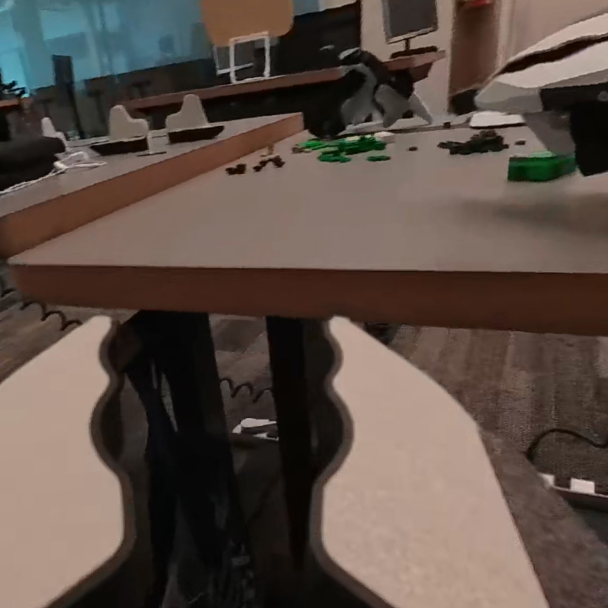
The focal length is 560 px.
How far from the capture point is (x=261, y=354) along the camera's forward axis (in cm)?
171.2

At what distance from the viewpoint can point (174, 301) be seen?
0.361 metres

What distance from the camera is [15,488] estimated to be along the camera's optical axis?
7.3 centimetres

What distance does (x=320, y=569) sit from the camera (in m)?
0.070

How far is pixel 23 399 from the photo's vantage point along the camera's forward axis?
0.298 feet

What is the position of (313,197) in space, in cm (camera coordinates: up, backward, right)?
(8.9, -50.9, 0.3)

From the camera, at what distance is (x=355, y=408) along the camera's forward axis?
0.098 m

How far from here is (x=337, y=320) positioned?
0.127m

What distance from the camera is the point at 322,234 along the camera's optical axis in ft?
1.278

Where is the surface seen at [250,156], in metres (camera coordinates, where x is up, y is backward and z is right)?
(0.201, -0.811, -0.083)

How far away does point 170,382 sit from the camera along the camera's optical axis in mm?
506

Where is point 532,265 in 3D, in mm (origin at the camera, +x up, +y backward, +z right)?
(16, -298, 108)
